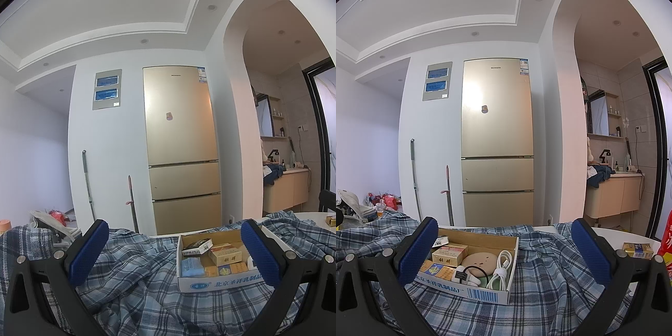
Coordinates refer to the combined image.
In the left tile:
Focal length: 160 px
farther from camera (the gold fridge at [181, 160] vs the open cardboard box at [216, 280])	the gold fridge
depth of the crumpled blue plaid shirt at [134, 279]	24 cm
camera-to-spot at [147, 117] distance	112 cm
range to the spot at [254, 203]	129 cm
range to the spot at [261, 212]	131 cm
